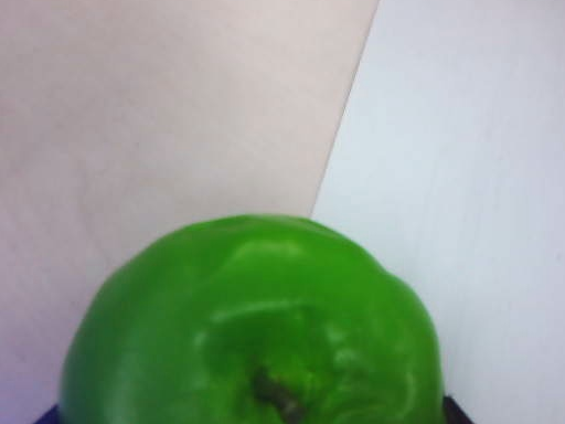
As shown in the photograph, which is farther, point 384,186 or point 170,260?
point 384,186

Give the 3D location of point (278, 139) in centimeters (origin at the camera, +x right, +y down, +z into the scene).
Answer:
(-0.1, -2.5, 17.0)

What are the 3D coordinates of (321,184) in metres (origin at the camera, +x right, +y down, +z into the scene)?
(0.013, -0.009, 0.167)

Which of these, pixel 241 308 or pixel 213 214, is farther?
pixel 213 214

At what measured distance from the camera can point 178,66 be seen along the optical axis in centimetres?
17.4

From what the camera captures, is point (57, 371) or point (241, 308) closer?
point (241, 308)

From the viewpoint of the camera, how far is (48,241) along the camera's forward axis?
0.15 m

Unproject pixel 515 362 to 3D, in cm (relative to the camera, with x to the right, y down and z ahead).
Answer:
(7.3, 4.7, 15.5)

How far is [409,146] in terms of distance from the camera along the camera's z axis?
0.17 meters

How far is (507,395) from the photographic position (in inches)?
5.99

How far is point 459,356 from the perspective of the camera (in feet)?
0.51

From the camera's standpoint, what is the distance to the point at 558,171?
0.18 metres

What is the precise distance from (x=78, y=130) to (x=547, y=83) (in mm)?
169

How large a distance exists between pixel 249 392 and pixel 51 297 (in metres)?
0.09

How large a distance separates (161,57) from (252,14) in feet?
0.12

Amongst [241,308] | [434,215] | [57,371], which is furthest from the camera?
[434,215]

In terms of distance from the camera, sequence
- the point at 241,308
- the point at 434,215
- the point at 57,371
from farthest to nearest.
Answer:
the point at 434,215 → the point at 57,371 → the point at 241,308

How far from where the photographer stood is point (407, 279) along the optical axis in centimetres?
16.0

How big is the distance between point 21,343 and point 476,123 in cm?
16.3

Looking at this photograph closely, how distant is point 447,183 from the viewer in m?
0.17

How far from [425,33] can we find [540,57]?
4.6cm

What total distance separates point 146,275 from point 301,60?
4.43 inches

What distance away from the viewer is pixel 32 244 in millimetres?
153
